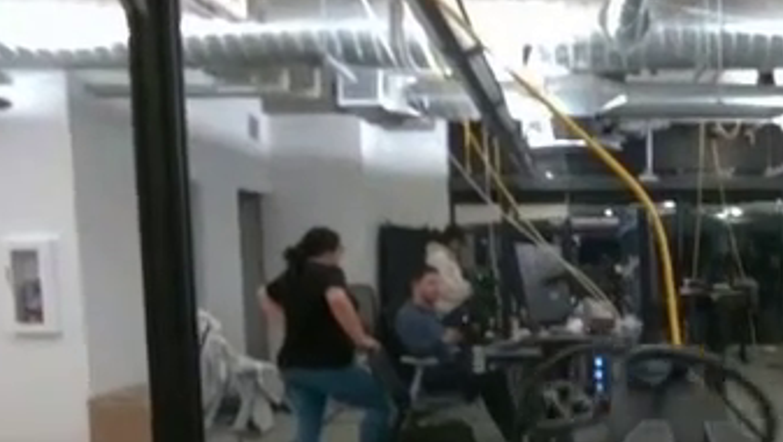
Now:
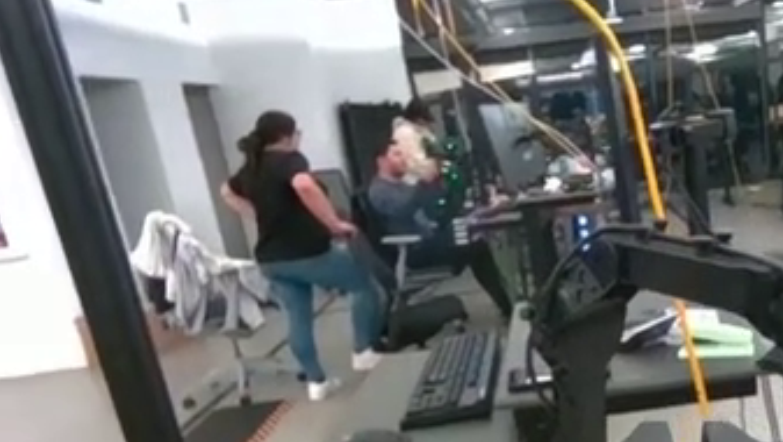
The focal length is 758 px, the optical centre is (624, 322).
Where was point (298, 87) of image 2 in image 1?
[345, 205]
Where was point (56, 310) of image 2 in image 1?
[72, 389]
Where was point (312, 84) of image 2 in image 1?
[358, 204]
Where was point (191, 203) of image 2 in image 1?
[223, 302]
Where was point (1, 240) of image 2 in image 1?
[37, 315]
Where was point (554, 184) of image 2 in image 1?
[576, 325]
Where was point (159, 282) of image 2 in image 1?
hidden
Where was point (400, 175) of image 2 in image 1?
[432, 301]
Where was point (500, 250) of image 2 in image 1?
[516, 383]
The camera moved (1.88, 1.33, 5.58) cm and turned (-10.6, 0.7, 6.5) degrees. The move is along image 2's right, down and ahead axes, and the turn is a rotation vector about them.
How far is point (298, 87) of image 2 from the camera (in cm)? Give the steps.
Same point in image 1: (345, 205)
Lens distortion: small
Without the rotation = (345, 205) rotated by (10.6, -0.7, -6.5) degrees = (302, 90)
Parallax in x = 302 - 298 = 4 px, too small to triangulate
Depth by eye ≈ 559.3 cm
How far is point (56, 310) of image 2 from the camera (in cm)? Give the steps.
Same point in image 1: (72, 389)
Lens distortion: small
Without the rotation = (72, 389) rotated by (10.6, -0.7, -6.5) degrees = (65, 312)
Parallax in x = 65 - 56 = 9 px, too small to triangulate
Depth by eye ≈ 501.8 cm
